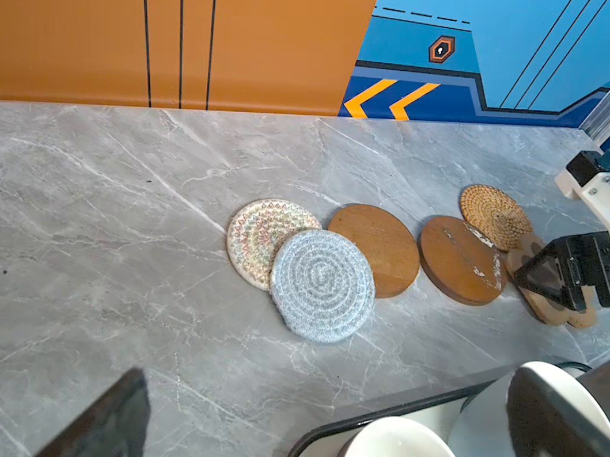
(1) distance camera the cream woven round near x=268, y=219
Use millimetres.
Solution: About 422 mm.
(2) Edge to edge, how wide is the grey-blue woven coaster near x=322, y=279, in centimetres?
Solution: About 10.3 cm.
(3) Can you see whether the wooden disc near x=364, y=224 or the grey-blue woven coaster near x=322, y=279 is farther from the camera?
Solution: The wooden disc.
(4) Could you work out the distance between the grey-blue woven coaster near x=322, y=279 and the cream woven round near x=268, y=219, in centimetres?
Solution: About 8.8 cm.
